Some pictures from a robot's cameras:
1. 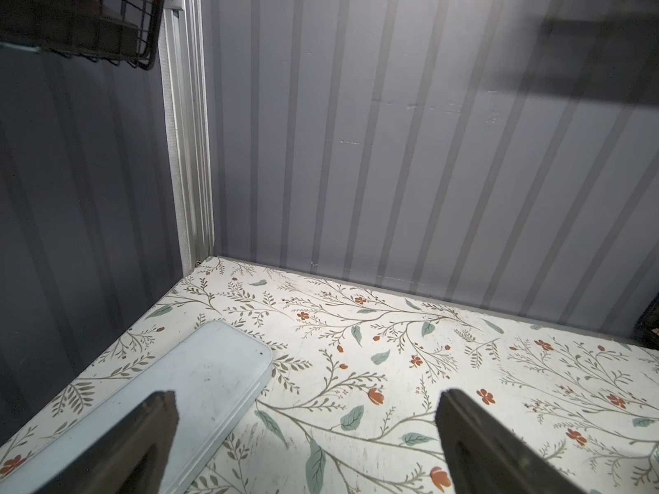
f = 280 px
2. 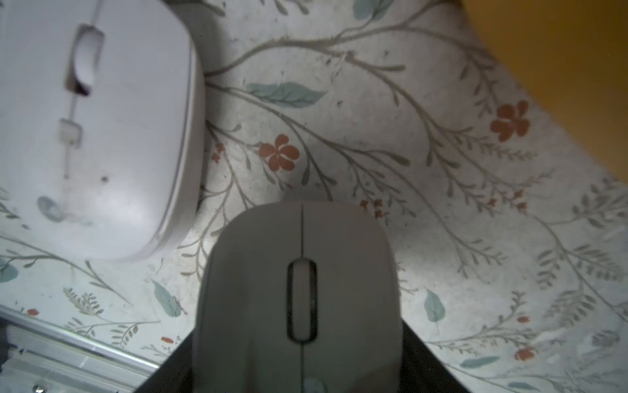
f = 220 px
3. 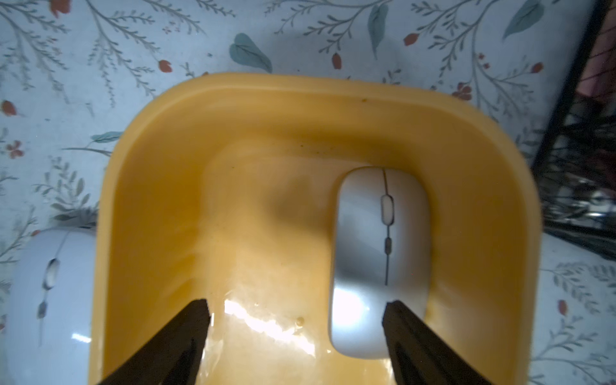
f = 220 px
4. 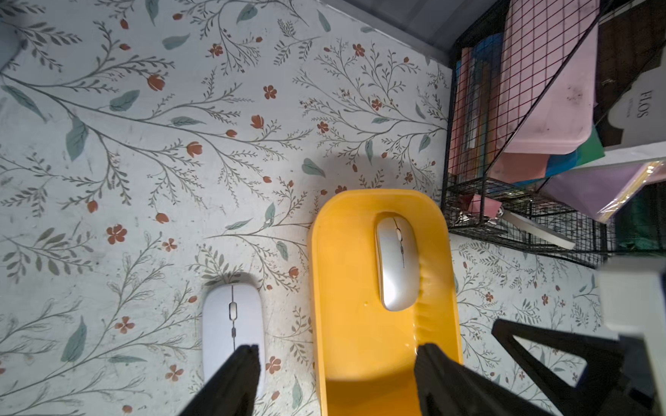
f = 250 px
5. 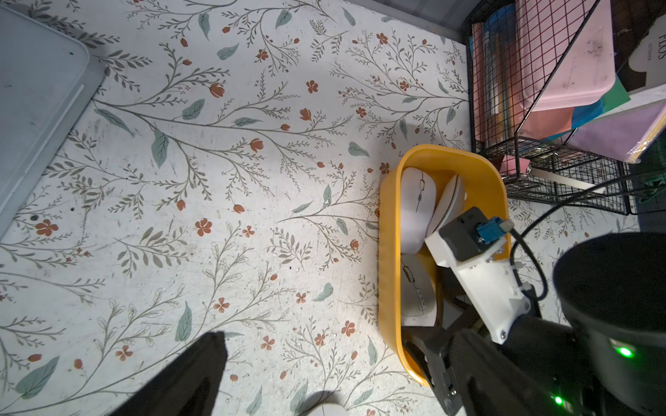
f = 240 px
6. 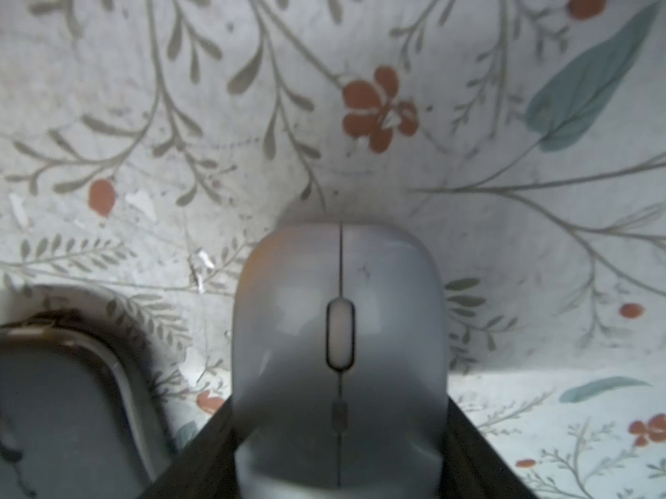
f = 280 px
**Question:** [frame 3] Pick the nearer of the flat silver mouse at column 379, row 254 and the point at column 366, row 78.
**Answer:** flat silver mouse at column 379, row 254

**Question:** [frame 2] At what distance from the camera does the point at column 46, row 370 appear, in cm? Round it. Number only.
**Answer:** 18

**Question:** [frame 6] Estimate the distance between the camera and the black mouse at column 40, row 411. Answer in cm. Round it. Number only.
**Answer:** 9

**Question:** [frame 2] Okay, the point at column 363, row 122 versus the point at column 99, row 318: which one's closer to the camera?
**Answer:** point at column 363, row 122

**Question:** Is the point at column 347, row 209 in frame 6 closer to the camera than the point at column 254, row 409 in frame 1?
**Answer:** Yes

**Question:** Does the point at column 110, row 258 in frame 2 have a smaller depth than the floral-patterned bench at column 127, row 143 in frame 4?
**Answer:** Yes

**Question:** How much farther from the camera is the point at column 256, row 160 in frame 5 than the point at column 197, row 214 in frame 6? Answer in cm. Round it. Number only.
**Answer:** 21

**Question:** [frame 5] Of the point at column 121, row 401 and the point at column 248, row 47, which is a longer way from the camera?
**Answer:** point at column 248, row 47

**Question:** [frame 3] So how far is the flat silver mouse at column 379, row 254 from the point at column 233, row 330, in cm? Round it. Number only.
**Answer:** 11

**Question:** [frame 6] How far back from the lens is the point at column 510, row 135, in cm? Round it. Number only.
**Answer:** 7

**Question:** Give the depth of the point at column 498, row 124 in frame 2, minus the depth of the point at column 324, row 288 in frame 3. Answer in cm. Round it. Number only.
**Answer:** -6

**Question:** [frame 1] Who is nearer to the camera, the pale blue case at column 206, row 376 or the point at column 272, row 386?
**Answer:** pale blue case at column 206, row 376

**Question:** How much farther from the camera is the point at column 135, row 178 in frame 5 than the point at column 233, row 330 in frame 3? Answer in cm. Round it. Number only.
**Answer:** 10

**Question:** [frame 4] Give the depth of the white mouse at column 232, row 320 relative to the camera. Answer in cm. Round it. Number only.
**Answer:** 24

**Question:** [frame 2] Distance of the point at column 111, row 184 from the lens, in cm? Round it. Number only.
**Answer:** 7

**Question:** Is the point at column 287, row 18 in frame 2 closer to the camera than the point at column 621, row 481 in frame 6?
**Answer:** Yes

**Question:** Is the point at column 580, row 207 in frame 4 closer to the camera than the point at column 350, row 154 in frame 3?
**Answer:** No

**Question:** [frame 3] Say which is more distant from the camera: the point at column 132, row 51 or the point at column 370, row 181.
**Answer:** point at column 132, row 51

